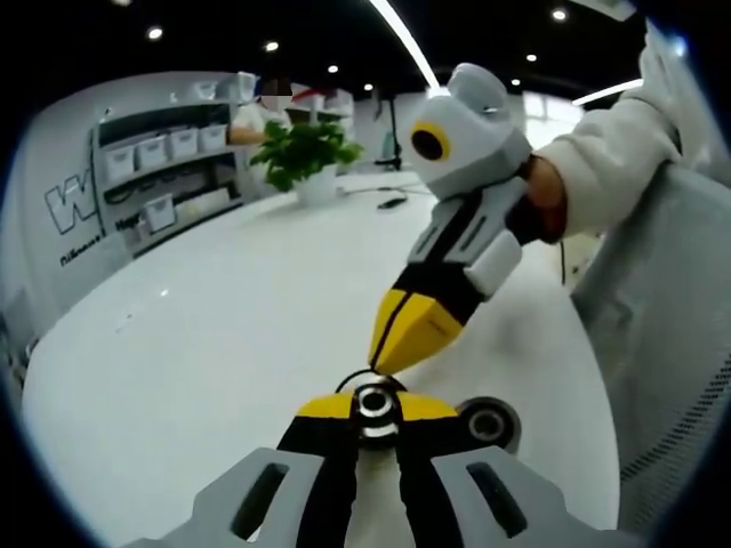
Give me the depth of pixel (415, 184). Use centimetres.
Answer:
98.1 cm
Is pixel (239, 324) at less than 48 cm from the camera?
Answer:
Yes
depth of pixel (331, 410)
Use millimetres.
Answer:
89 mm
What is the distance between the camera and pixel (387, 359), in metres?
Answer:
0.116 m
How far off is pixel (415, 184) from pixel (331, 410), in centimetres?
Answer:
102.7 cm
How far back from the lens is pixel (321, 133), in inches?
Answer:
24.8 in
